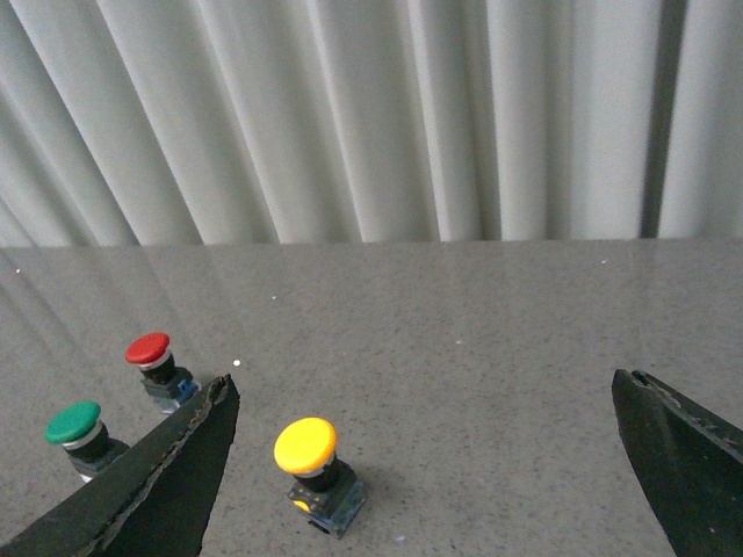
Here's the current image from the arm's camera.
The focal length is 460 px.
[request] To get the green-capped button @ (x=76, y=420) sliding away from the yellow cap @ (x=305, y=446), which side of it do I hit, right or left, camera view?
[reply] Right
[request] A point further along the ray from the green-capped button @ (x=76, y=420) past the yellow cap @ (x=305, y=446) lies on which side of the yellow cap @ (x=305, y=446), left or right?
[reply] Right
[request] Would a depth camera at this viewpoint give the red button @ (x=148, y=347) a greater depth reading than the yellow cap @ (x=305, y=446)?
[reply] Yes
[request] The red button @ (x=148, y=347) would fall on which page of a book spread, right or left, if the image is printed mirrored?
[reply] Right
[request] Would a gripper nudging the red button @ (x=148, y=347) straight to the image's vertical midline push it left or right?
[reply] Right
